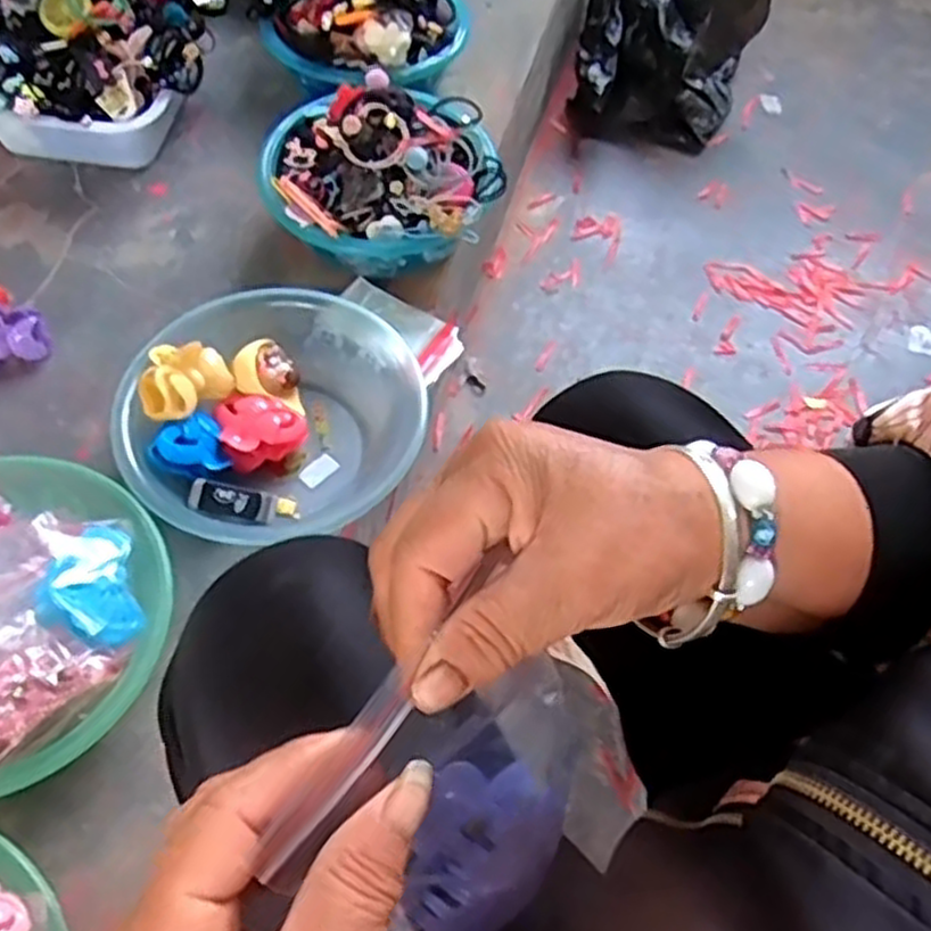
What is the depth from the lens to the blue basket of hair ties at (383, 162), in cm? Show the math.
Edge pixels: (258, 177), (507, 179)
Actual size across the view ≈ 23.7 cm
Size in the image = √((507 - 258)² + (179 - 177)²) = 249 px
Focal length ≈ 840 px
Depth = focal length · actual size / size in the image = 840 · 23.7 / 249 = 80.0 cm
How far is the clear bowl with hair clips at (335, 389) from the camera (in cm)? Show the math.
Edge pixels: (110, 417), (428, 417)
Actual size across the view ≈ 26.6 cm
Size in the image = 428 - 110 = 318 px
Depth = focal length · actual size / size in the image = 840 · 26.6 / 318 = 70.3 cm
